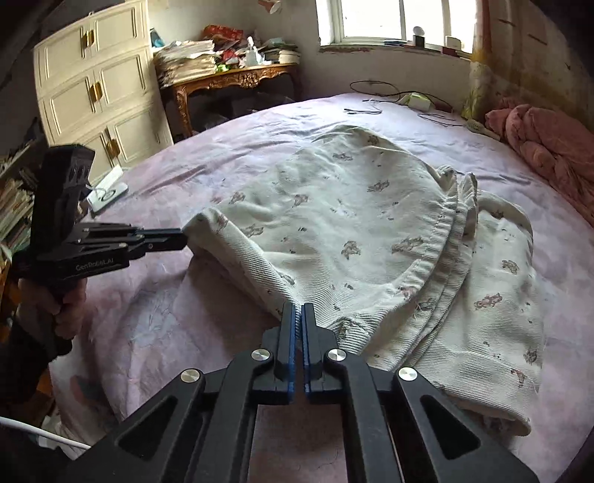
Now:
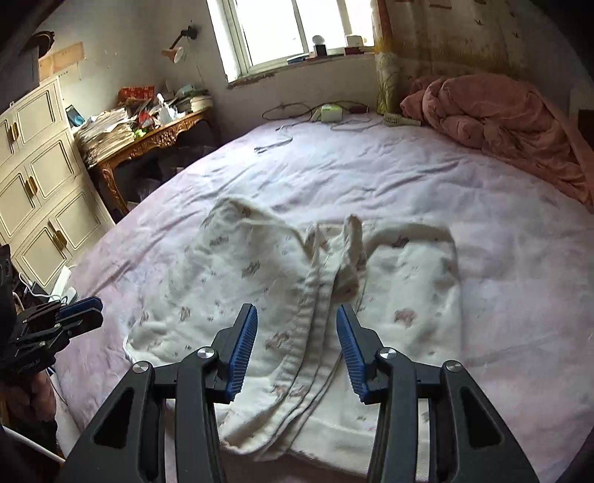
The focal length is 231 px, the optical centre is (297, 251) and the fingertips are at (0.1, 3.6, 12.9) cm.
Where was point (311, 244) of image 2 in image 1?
[448, 178]
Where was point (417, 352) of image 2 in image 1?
[521, 298]
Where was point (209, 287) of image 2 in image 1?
[332, 185]
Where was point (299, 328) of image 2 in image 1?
[437, 236]
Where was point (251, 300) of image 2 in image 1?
[377, 211]
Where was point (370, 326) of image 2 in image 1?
[481, 267]
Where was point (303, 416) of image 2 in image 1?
[430, 337]
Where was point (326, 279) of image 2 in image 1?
[461, 209]
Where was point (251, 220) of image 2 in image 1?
[380, 147]
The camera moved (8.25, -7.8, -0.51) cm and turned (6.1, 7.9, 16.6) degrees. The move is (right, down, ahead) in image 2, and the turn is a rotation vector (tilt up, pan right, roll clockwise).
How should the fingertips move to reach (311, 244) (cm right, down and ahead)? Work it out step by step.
Match in image 1: (448, 178)
Lens distortion: too large to triangulate
Estimated depth ~ 22.0 cm
Right of the camera = (x - centre x) * depth / focal length = (311 - 297) * 22.0 / 231 = 1.3 cm
Down from the camera = (y - centre y) * depth / focal length = (244 - 251) * 22.0 / 231 = -0.7 cm
Offset = (right, down, depth) - fingertips = (1.3, -0.7, 22.0) - (0.1, 3.6, 12.9) = (1.2, -4.3, 9.1) cm
Would closing now pinch that exact spot? no
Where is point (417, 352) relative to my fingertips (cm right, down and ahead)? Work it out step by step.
Match in image 1: (521, 298)
Lens distortion: too large to triangulate
Estimated depth ~ 14.6 cm
Right of the camera ~ 9.2 cm
Down from the camera ~ 7.8 cm
Offset = (right, down, depth) - fingertips = (9.2, 7.8, 14.6) - (0.1, 3.6, 12.9) = (9.1, 4.2, 1.7) cm
Would closing now pinch that exact spot? no
